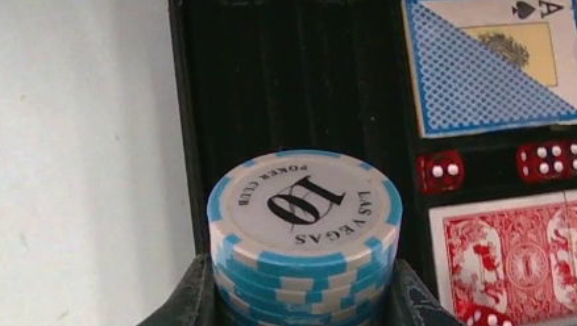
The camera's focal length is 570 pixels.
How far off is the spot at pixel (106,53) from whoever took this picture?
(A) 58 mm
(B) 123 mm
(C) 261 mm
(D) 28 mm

C

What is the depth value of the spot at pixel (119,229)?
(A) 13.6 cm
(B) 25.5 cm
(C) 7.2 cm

B

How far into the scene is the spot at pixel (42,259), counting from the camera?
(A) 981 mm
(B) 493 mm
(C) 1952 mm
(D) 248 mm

D

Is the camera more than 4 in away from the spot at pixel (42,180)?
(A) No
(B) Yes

B

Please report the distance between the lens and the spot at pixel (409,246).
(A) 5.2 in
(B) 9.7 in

B

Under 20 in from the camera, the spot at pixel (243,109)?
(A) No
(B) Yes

B

